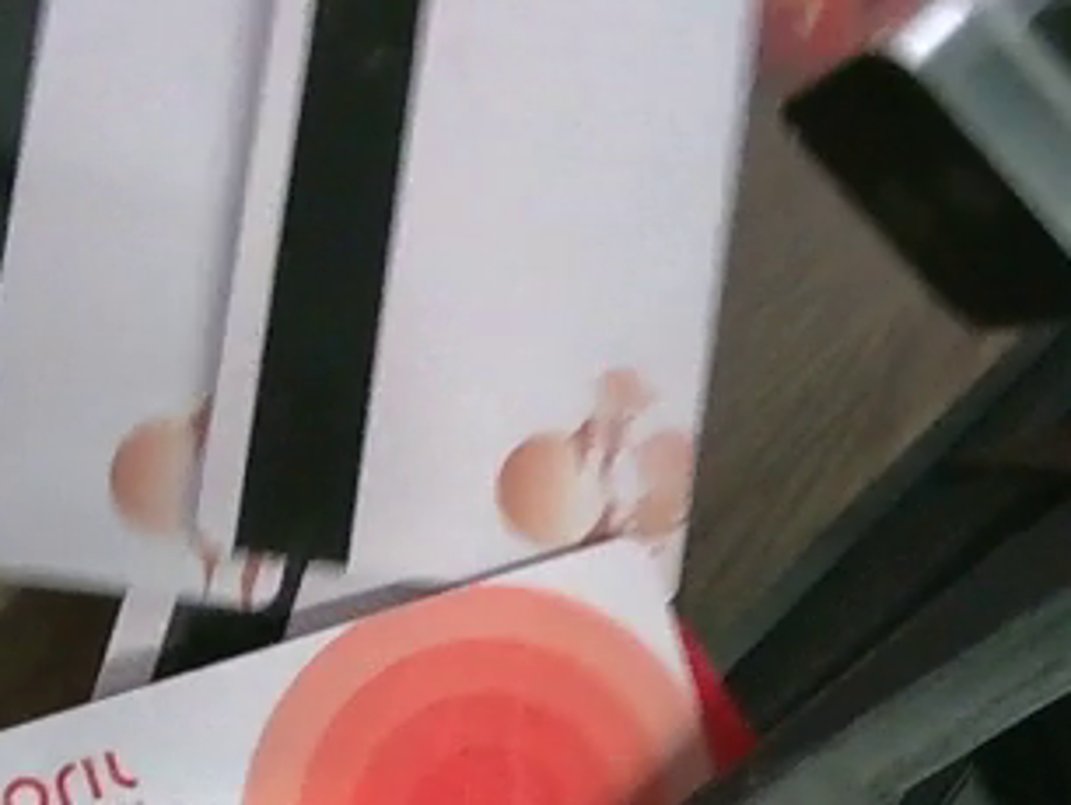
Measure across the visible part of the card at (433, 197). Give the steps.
Physical span ≈ 5.5 cm
Edge pixels: (248, 170), (726, 240)
Span in the image = √((726 - 248)² + (240 - 170)²) = 483 px
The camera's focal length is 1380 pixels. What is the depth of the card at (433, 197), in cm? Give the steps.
Distance from the camera = focal length · physical span / span in the image = 1380 · 5.5 / 483 = 15.7 cm
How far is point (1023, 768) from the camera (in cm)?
16.9
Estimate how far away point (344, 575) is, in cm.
15.2
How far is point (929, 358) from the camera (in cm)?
28.3
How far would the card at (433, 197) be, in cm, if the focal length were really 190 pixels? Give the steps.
Distance from the camera = focal length · physical span / span in the image = 190 · 5.5 / 483 = 2.2 cm
